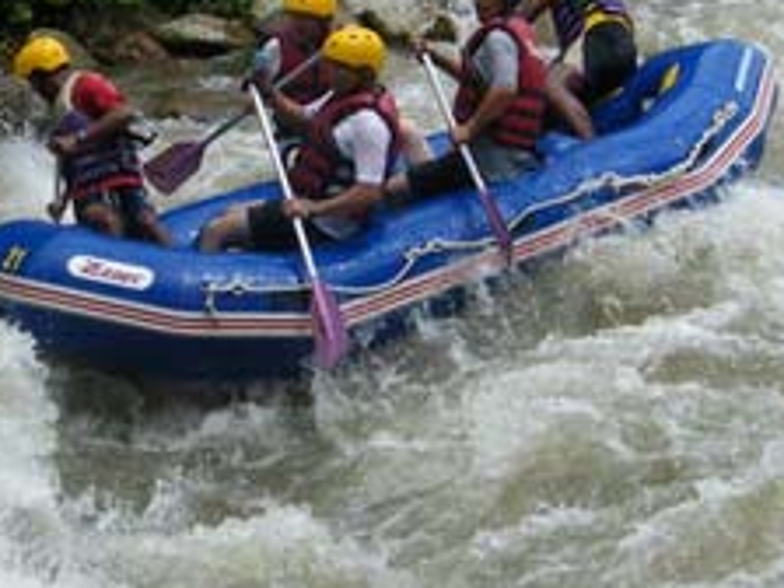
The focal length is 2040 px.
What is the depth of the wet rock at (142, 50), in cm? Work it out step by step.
Opposite edges: (105, 57), (172, 57)
Actual size ≈ 33.0 cm
Apparent size = 172 − 105 = 67 px
Distance from the camera = focal length × actual size ÷ apparent size = 2040 × 33.0 ÷ 67 = 1004.8 cm
